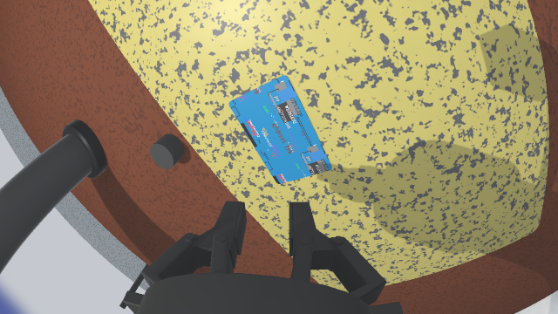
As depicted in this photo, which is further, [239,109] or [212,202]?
[212,202]

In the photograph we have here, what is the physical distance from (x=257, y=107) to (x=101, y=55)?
0.183 metres

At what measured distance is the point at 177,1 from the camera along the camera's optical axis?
0.148 metres

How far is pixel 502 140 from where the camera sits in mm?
139

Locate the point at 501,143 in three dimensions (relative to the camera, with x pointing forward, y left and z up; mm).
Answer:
(141, -186, 11)

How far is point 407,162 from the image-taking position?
0.176 meters

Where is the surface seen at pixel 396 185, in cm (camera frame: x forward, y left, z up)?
(19.0, -10.1, -2.4)

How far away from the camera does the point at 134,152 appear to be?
252 millimetres

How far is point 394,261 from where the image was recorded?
245 mm

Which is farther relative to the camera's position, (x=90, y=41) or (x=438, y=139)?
(x=90, y=41)

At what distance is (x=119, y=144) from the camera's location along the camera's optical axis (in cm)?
25.3

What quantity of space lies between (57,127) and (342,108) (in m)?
0.432

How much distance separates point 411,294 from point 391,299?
3.4 cm

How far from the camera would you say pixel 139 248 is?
41.5 cm

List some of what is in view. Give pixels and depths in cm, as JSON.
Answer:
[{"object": "cap", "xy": [166, 151], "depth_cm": 20.7}, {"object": "card", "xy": [281, 131], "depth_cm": 18.9}]

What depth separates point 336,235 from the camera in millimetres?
240

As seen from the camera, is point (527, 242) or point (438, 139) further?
point (527, 242)

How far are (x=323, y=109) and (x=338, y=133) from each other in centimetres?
2.3
